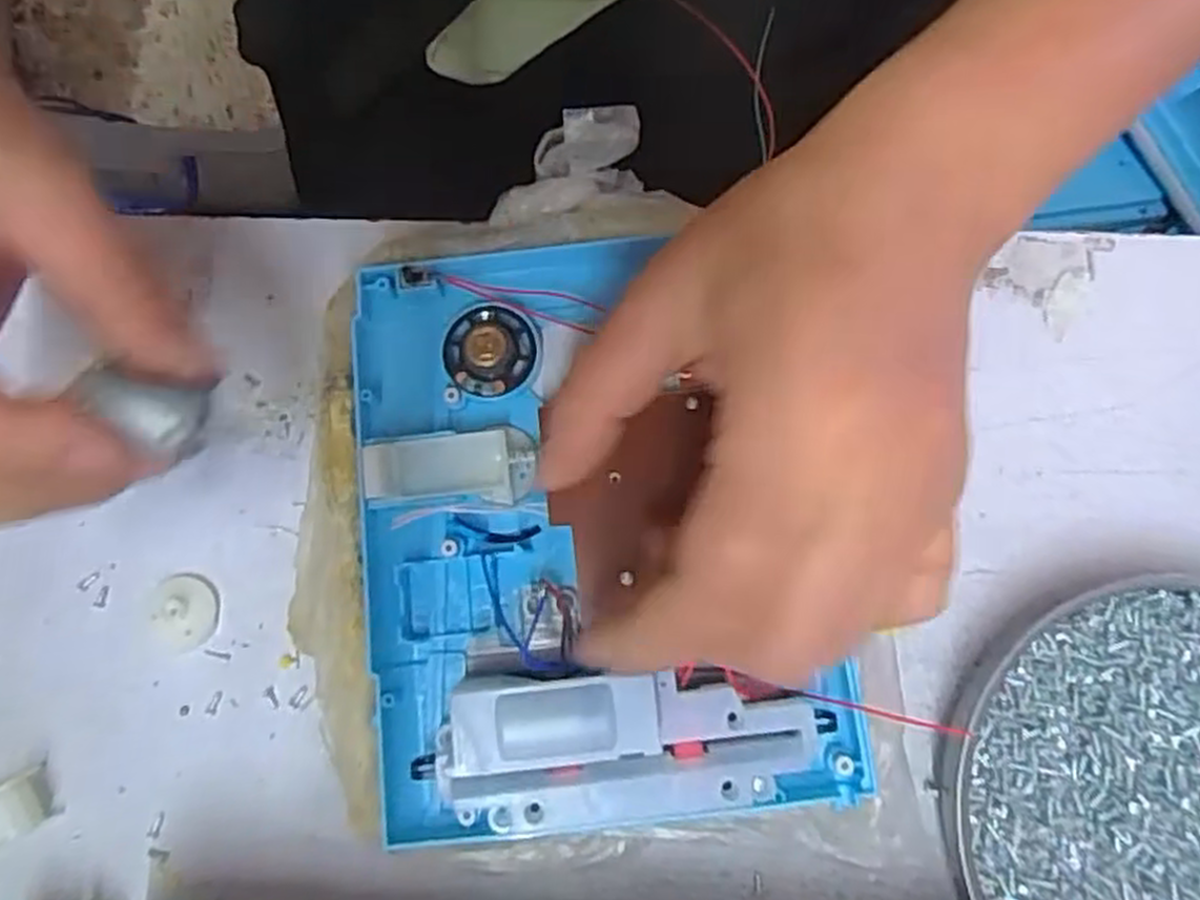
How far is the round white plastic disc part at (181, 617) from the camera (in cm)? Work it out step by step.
Edge pixels: (185, 572), (185, 652)
Real span ≈ 2.6 cm
Apparent span = 652 - 572 = 80 px
Focal length ≈ 840 px
Depth = focal length * real span / apparent span = 840 * 2.6 / 80 = 27.3 cm
